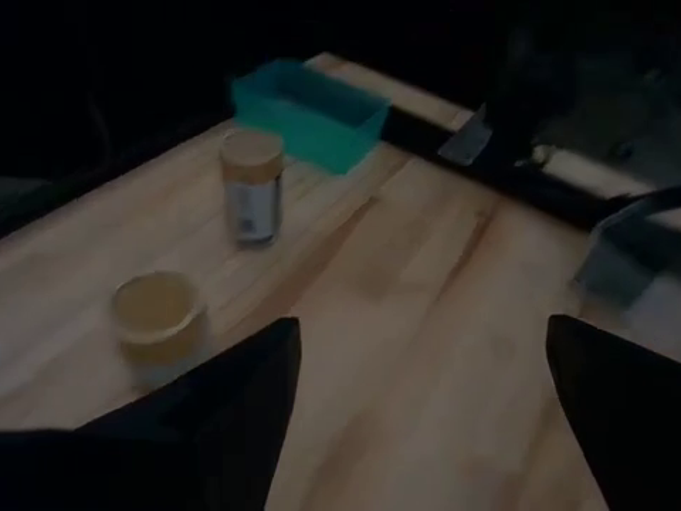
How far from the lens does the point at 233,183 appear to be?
0.441 meters

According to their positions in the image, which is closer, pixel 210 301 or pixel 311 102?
pixel 210 301

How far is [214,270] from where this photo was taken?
0.478 metres

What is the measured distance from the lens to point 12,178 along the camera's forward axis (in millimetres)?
1790

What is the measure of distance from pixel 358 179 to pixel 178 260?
249 millimetres

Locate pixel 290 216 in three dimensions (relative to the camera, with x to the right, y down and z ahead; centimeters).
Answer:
(-5.8, -4.6, 54.6)

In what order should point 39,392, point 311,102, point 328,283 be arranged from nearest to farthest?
1. point 39,392
2. point 328,283
3. point 311,102

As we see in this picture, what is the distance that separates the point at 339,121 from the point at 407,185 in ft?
0.543

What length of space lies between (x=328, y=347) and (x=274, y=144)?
0.199m

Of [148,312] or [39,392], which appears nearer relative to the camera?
[148,312]

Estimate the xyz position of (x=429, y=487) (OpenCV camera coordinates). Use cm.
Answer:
(6.8, 17.8, 34.4)

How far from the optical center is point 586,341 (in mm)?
86

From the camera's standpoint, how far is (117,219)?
0.516 m

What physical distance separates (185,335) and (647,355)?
27.5 cm

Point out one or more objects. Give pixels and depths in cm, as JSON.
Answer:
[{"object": "grey bin", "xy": [624, 263], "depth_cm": 43.6}]

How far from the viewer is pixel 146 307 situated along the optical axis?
306 millimetres

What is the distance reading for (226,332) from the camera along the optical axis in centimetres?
42.8

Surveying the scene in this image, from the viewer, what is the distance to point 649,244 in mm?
463
